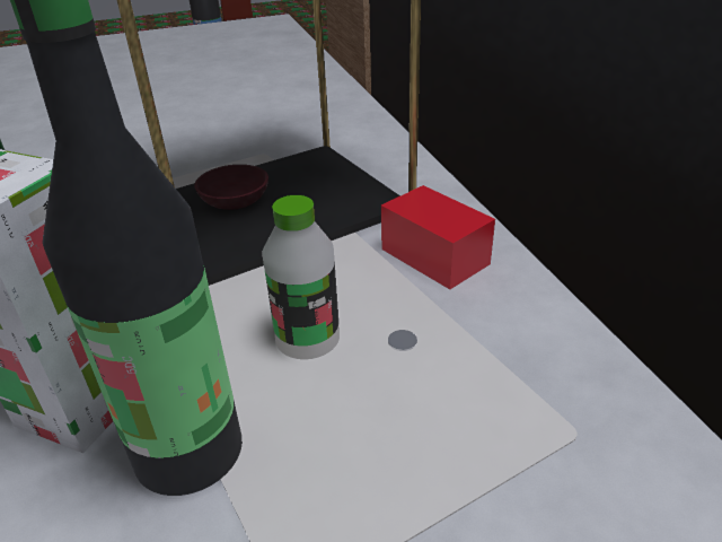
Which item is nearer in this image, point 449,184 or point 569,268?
point 449,184

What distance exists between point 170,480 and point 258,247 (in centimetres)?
27.8

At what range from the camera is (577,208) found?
34.51 inches

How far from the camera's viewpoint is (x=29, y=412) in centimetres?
43.4

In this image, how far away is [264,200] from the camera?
70.2 cm

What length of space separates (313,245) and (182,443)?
0.538 feet

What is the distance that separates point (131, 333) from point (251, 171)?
1.383ft

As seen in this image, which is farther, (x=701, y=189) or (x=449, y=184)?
(x=449, y=184)

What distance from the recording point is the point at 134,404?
0.354 m

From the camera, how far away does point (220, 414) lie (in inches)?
15.41

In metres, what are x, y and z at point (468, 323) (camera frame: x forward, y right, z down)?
(0.537, 0.094, 0.046)

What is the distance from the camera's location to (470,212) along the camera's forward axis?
1.925 feet

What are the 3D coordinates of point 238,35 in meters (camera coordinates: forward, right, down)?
(1.309, -0.260, -0.501)

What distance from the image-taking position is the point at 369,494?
1.317 ft

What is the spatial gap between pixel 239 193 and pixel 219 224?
0.200 feet

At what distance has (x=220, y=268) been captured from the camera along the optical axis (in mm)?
596

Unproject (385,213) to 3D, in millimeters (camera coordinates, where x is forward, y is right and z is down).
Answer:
(604, 24, -56)

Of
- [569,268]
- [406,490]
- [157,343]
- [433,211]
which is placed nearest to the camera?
[157,343]

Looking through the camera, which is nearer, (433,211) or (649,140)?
(433,211)

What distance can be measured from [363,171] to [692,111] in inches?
14.32

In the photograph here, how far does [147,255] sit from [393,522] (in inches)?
8.76

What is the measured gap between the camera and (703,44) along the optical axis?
0.617m

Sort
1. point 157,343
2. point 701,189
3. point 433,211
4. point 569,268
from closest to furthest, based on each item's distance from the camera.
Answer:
point 157,343
point 433,211
point 701,189
point 569,268
